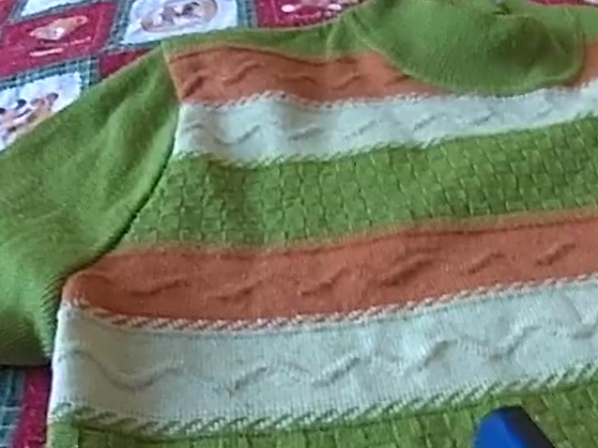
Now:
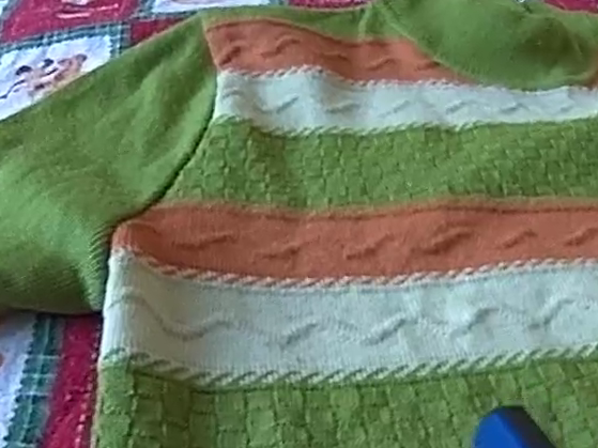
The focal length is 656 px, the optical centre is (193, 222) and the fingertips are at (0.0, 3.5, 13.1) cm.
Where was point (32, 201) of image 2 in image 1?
out of view
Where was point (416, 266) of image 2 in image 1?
[373, 300]
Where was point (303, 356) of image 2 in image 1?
[251, 401]
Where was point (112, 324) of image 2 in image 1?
[60, 378]
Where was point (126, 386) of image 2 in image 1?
[71, 440]
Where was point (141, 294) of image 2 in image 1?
[87, 348]
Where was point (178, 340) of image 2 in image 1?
[125, 391]
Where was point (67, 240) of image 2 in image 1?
[23, 293]
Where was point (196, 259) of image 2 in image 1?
[146, 306]
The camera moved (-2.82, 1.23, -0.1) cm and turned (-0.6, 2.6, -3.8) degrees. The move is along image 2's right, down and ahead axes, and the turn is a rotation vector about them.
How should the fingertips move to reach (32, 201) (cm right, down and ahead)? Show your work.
Match in image 1: out of view, so can't triangulate
Depth by eye ~ 24.8 cm
Right of the camera = (x - centre x) * depth / focal length = (32 - 193) * 24.8 / 656 = -6.1 cm
Down from the camera = (y - centre y) * depth / focal length = (201 - 222) * 24.8 / 656 = -0.8 cm
From the fingertips = (right, down, depth) - fingertips = (-6.1, -0.8, 24.8) - (0.0, 3.5, 13.1) = (-6.1, -4.3, 11.7) cm
Between the fingers? no
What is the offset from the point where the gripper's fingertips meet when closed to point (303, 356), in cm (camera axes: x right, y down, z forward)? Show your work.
Match in image 1: (251, 401)
Lens distortion: small
Without the rotation = (251, 401) rotated by (0.6, -2.6, 3.8) degrees = (209, 396)
Disparity in x = 209 - 303 = -94 px
Pixels from centre = 209 - 193 = 16 px
Depth = (focal length * move right - pixels from centre * move ahead) / disparity = (656 * (-2.82) - 16 * (-0.1)) / (-94) = (-1849.92 - (-1.6)) / (-94) = -1848.32 / (-94) = 19.7 cm
Right of the camera = (x - centre x) * depth / focal length = (303 - 193) * 19.7 / 656 = 3.3 cm
Down from the camera = (y - centre y) * depth / focal length = (356 - 222) * 19.7 / 656 = 4.0 cm
From the fingertips = (right, down, depth) - fingertips = (3.3, 4.0, 19.7) - (0.0, 3.5, 13.1) = (3.3, 0.5, 6.6) cm
Between the fingers? no
